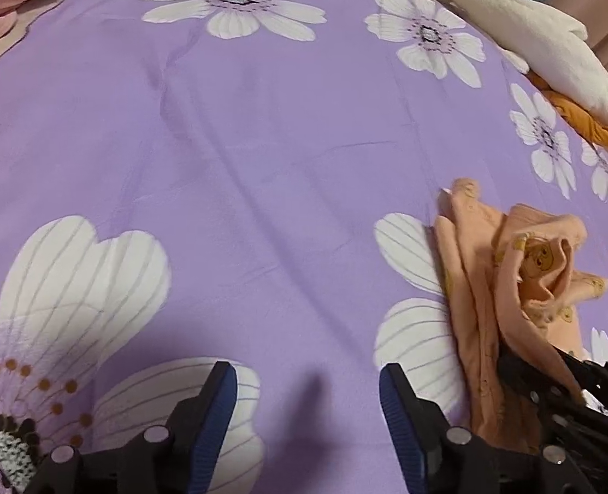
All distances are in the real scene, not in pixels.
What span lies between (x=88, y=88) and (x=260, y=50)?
169mm

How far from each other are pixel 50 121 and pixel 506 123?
1.918ft

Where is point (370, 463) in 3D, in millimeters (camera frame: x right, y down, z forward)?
(34, 110, 144)

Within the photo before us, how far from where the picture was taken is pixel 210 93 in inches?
9.15

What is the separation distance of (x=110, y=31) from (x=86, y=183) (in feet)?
0.66

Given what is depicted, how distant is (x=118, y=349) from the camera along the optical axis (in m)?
0.13

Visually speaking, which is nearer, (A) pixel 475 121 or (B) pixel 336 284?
(B) pixel 336 284

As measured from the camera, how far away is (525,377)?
155 millimetres

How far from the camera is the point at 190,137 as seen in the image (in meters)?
0.20

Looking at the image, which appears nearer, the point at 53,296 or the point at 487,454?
the point at 487,454

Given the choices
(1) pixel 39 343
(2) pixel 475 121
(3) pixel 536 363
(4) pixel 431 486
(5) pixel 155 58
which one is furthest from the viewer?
(2) pixel 475 121

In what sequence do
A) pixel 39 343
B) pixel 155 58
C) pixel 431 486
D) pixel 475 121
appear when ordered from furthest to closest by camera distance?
pixel 475 121
pixel 155 58
pixel 39 343
pixel 431 486

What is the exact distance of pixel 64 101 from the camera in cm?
18.2

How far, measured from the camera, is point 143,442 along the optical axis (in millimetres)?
66

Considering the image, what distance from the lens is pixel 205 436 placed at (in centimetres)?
7.6

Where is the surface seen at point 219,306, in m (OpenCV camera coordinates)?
(-0.041, 0.028, 0.158)

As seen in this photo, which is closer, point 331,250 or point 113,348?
point 113,348

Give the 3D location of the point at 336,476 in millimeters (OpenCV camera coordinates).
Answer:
(16, 111, 136)

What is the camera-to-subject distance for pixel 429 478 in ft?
0.20

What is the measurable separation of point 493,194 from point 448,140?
0.08 m

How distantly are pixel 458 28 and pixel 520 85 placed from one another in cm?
16.5

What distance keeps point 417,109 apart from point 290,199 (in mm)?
238

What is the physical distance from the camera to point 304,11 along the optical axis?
39.1 centimetres
